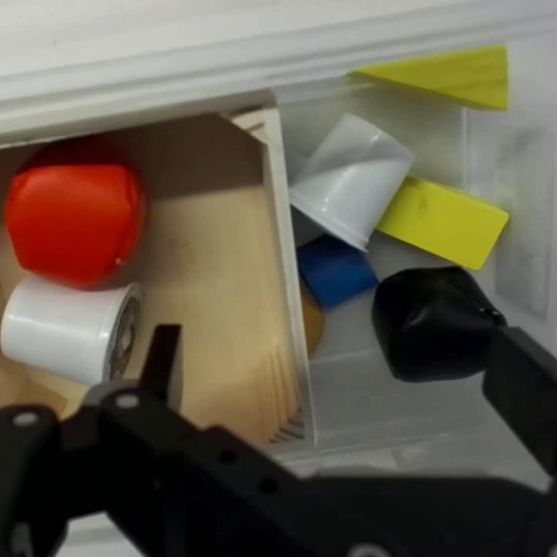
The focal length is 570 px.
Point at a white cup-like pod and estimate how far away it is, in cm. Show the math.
Location: (58, 329)
Endpoints: (66, 378), (72, 289)
Span in the image = √((72 − 66)² + (378 − 289)²) = 89 px
True span ≈ 3.6 cm
Distance from the camera = focal length × true span ÷ span in the image = 570 × 3.6 ÷ 89 = 23.1 cm
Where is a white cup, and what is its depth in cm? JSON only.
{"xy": [352, 178], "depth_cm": 23.2}
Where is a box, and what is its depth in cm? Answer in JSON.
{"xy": [218, 271], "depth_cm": 25.2}
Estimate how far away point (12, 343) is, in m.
0.22
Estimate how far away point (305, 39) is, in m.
0.25
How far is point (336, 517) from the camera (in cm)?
7.5
